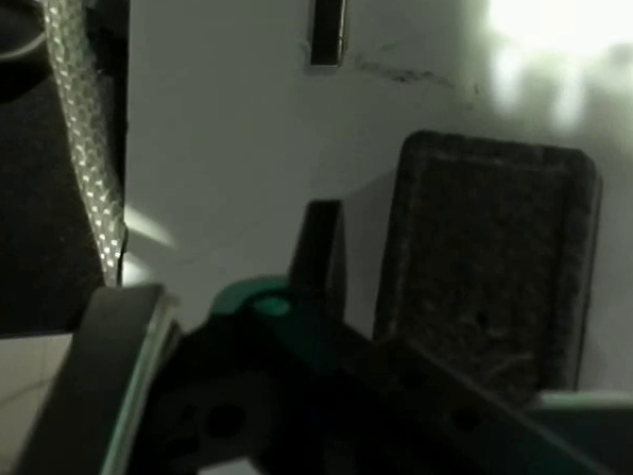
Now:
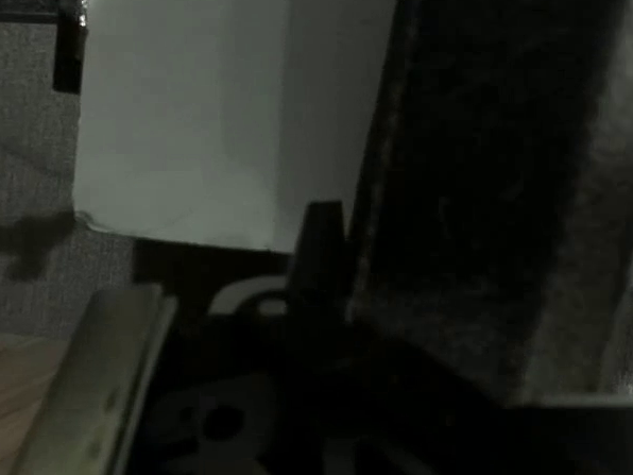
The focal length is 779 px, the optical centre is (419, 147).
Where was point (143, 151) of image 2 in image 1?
hidden
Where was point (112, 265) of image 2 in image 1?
out of view
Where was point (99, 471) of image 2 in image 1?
on the gripper
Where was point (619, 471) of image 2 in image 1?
on the gripper
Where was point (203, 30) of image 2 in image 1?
hidden
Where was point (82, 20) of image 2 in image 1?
hidden
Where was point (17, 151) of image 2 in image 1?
hidden
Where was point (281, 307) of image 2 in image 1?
on the gripper
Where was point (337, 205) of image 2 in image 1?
on the gripper
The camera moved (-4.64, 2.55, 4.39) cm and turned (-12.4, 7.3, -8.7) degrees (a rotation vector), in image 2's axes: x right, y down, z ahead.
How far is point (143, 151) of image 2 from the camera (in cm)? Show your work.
Same point in image 1: hidden, so can't triangulate
Depth by eye ≈ 19.3 cm
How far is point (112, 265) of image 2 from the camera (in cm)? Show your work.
Same point in image 1: out of view, so can't triangulate
Depth by eye ≈ 116.3 cm
